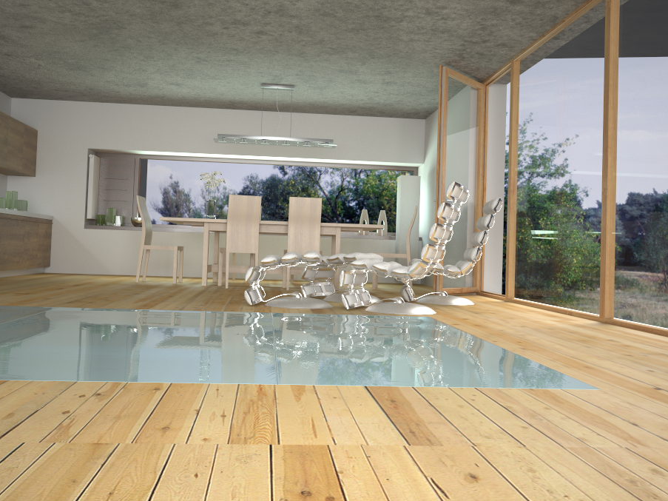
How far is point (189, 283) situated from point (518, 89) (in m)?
4.32

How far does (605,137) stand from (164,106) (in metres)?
6.51

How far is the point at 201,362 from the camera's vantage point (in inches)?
99.4

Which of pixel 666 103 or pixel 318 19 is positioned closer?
pixel 666 103

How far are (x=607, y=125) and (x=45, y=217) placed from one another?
7.24 meters

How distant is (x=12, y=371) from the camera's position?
2224 millimetres

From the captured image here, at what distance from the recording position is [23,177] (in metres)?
9.16

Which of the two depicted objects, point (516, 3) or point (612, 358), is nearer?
point (612, 358)

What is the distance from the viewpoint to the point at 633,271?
4.38m

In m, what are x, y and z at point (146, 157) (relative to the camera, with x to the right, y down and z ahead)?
(-2.81, -1.38, 9.72)

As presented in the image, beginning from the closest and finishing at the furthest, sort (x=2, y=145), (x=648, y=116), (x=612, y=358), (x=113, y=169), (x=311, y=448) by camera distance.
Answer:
(x=311, y=448), (x=612, y=358), (x=648, y=116), (x=2, y=145), (x=113, y=169)

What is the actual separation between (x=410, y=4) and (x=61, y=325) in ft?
11.8

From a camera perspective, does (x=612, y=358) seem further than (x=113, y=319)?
No

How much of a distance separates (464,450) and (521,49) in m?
5.57

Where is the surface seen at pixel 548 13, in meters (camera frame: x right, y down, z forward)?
(1.76, -1.94, 5.34)

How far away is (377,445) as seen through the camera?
1.53 metres

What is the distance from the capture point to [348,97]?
8.48 metres

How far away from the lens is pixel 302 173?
999 centimetres

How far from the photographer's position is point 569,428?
5.74 ft

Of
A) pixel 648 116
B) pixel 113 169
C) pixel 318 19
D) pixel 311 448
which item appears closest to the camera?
pixel 311 448

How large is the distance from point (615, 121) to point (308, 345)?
2975mm

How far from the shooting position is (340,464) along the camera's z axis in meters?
1.38

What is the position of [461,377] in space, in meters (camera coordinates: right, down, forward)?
(0.46, 0.46, 2.40)
